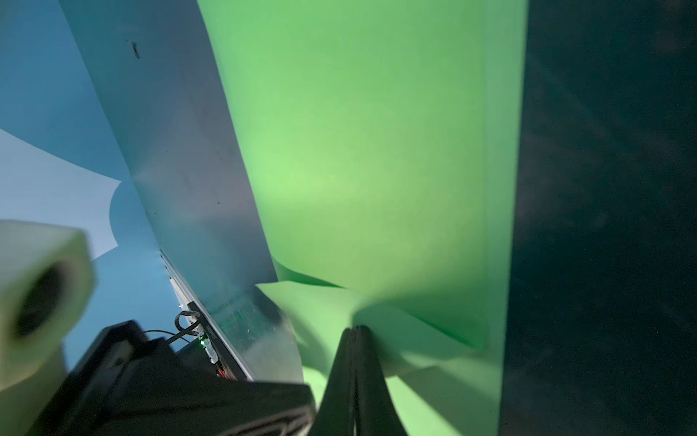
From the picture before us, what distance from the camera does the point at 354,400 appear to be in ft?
0.215

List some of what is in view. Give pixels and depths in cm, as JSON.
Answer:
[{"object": "paper", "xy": [369, 151], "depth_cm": 6.3}]

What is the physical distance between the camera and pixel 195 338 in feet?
1.352

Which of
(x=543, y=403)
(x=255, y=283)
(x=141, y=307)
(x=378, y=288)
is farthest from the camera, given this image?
(x=141, y=307)

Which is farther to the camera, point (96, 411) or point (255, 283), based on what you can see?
point (255, 283)

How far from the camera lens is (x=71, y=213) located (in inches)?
17.90

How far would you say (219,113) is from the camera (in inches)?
4.53

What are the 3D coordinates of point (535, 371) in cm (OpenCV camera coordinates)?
(4.2, 3.6, 5.5)

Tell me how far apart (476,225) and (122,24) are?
0.265m

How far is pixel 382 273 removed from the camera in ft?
0.252

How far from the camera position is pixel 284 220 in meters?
0.107

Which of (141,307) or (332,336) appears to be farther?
(141,307)

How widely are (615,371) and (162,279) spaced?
2.483 feet

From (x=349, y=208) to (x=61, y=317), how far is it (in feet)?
0.315

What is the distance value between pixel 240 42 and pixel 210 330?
42.0 cm

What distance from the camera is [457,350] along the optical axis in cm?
6.7

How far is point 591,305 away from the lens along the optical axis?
4.4 cm

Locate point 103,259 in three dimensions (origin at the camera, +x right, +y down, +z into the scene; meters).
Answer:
(-0.509, 0.111, 0.503)
